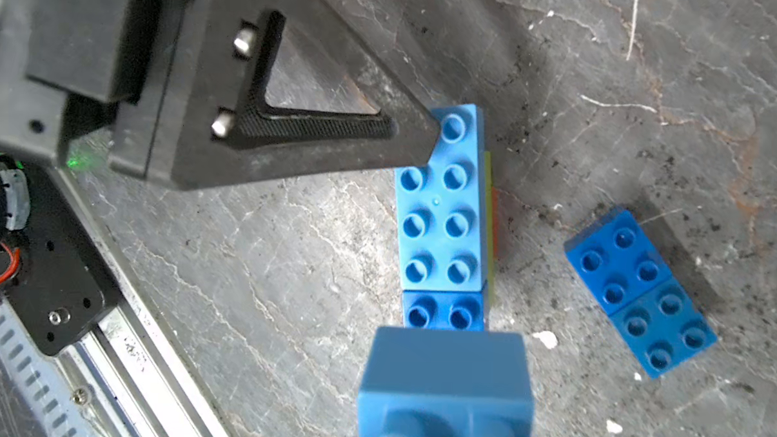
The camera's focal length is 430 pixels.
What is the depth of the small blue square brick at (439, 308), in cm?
15.9
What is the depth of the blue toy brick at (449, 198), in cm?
15.9
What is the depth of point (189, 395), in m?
0.270
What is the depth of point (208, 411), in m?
0.268
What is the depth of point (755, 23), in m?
0.179
